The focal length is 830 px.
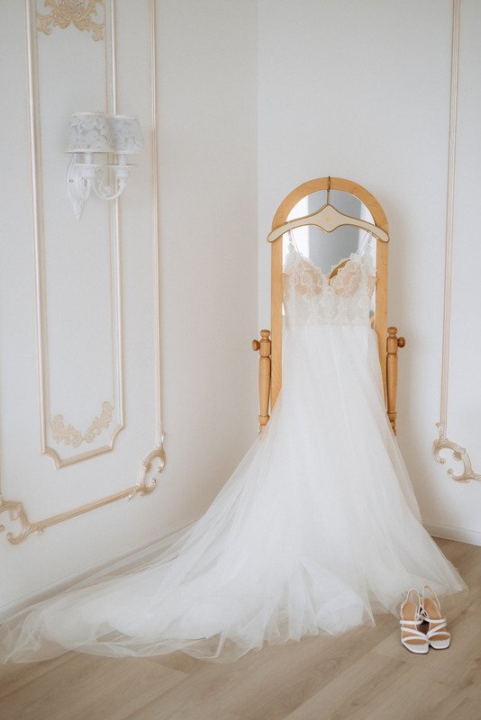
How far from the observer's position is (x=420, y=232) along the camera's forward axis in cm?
383

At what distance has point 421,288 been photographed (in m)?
3.86

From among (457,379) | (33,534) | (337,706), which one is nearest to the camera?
(337,706)

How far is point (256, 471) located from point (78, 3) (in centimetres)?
194

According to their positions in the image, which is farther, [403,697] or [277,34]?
[277,34]

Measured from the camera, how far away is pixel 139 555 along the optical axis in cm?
359

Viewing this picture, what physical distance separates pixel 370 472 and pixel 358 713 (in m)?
1.10

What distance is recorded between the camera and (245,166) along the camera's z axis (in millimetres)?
4148

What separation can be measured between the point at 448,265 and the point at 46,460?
195 cm

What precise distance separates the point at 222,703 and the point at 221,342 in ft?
6.18

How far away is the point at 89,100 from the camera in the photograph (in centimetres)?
318

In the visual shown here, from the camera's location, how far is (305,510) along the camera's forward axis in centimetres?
337

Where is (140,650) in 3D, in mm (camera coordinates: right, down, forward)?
(-343, 1003, 2871)

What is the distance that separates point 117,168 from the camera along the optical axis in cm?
321

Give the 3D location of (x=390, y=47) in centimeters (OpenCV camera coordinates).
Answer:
(68, -142, 378)

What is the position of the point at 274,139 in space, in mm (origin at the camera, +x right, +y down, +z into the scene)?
(170, -1106, 4180)

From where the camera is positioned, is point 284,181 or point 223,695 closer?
point 223,695

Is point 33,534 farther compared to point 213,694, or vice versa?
point 33,534

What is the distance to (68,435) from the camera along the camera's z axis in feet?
10.6

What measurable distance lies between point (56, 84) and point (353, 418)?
1759 millimetres

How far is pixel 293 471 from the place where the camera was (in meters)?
3.40

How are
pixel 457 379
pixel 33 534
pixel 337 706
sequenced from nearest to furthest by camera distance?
1. pixel 337 706
2. pixel 33 534
3. pixel 457 379

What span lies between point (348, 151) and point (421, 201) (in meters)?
0.44
